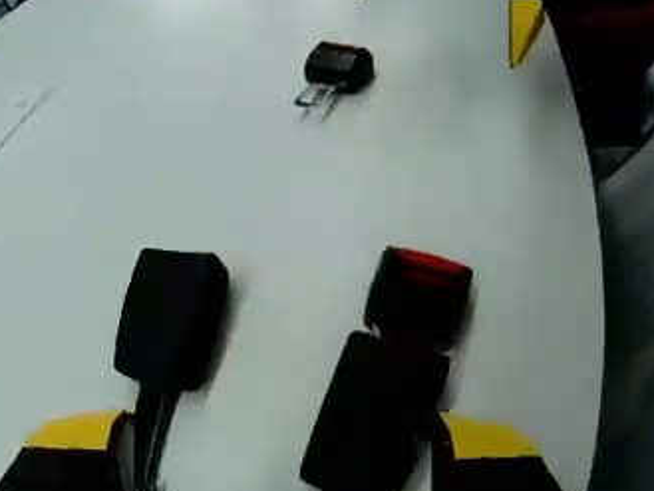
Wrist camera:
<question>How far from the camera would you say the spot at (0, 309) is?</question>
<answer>24.1 centimeters</answer>
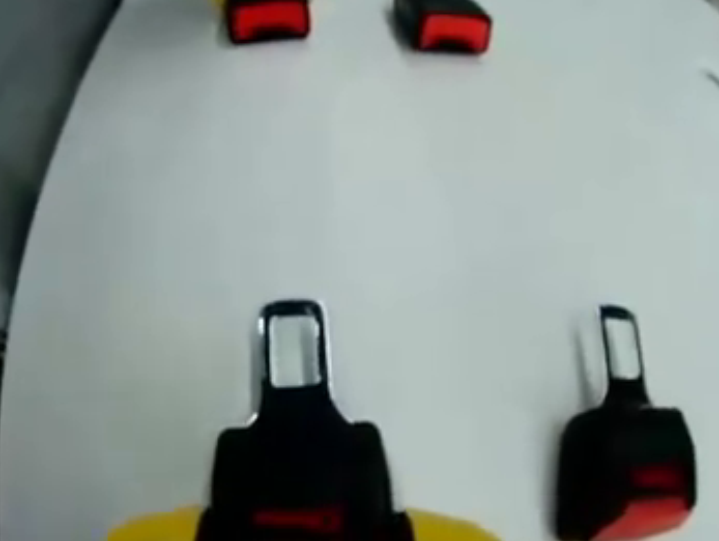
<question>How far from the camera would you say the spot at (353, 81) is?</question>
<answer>22.5 centimeters</answer>
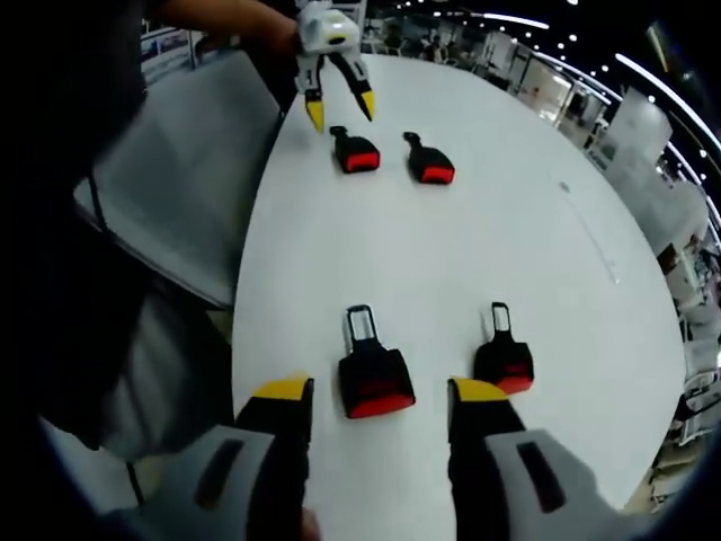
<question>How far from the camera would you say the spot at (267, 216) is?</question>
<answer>24.5 centimeters</answer>
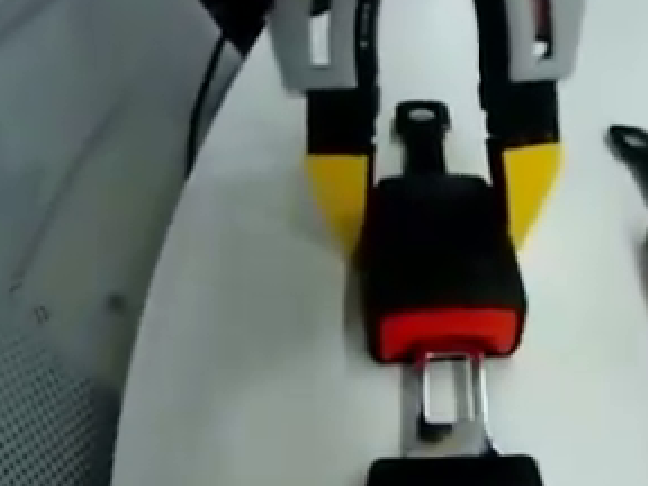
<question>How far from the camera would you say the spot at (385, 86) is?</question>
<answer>27.8 centimeters</answer>
